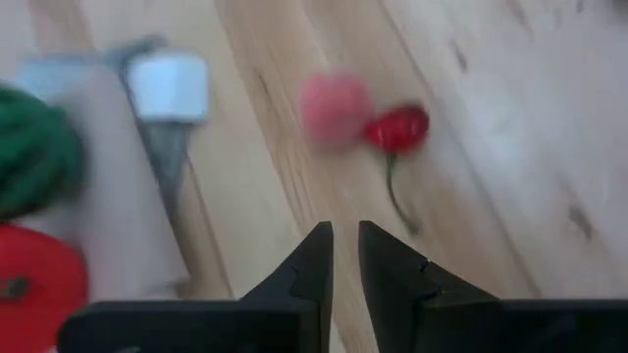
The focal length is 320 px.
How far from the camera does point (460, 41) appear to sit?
13.3 cm

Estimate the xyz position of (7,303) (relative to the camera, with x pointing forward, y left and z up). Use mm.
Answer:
(112, 110, -44)

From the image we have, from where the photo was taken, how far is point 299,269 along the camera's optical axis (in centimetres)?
7.1

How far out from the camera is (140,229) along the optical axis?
140mm

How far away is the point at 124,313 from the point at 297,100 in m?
0.13

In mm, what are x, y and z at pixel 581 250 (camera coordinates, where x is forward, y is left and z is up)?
(114, -96, -26)

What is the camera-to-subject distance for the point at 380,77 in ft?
0.47

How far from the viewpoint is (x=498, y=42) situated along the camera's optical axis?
128mm

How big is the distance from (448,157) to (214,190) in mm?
113

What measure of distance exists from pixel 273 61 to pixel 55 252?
12.7 centimetres

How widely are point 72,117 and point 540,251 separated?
213mm

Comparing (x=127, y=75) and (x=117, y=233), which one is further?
(x=127, y=75)

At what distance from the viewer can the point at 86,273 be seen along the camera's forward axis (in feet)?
0.46

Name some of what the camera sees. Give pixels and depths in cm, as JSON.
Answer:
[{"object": "pink berry", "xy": [334, 109], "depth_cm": 12.3}, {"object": "red cherry", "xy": [397, 128], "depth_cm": 12.1}]

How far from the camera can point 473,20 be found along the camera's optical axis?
13.2 centimetres

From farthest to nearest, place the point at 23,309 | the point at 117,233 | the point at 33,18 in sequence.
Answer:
the point at 33,18
the point at 117,233
the point at 23,309

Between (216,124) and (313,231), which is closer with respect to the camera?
(313,231)

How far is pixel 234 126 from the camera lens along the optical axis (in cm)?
16.4
